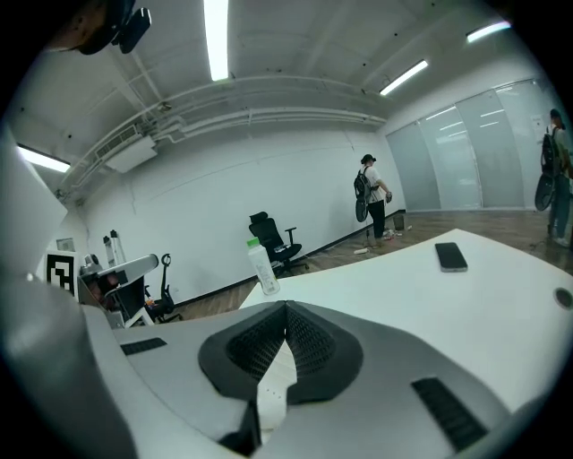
which is deeper the point at (252, 297) or the point at (304, 236)

The point at (304, 236) lies farther out.

which is deeper the point at (245, 186) or the point at (390, 214)

The point at (390, 214) lies farther out.

From the camera, how far is the point at (260, 194)?

That's 2.40 m.

depth from camera for the point at (297, 263)

I'd estimate 2.63 m.

How far do you reckon the point at (297, 263) is from the point at (167, 231)?

Best guess: 2.50 m.

distance from camera to the point at (167, 231)?

It's about 1.94 m away.

Find the distance between the point at (390, 214) and the point at (260, 194).

Just about 3.65 m.

